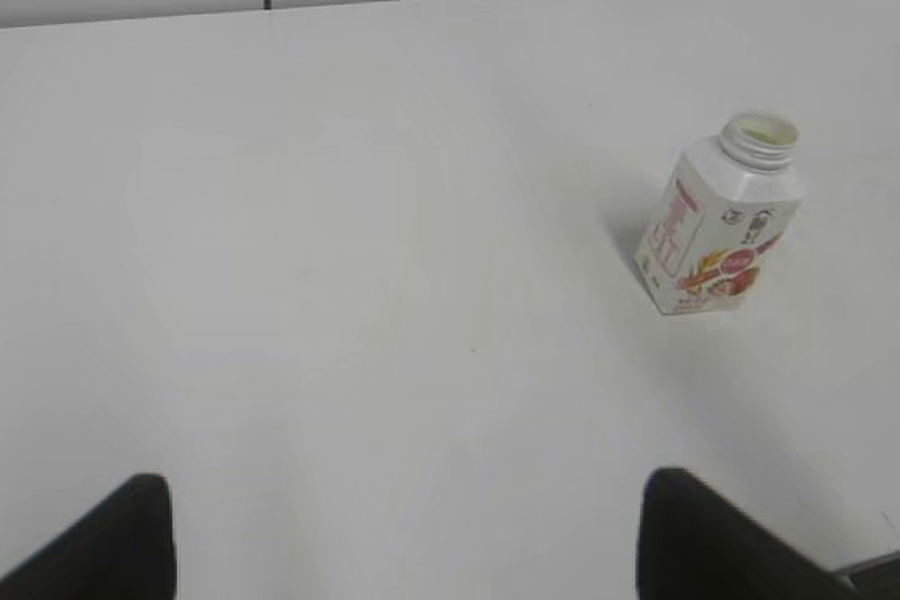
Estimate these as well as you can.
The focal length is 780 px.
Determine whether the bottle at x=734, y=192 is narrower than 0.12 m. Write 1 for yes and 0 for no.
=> 1
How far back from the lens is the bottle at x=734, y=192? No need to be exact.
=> 0.40 m.
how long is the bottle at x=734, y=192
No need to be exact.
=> 0.12 m.
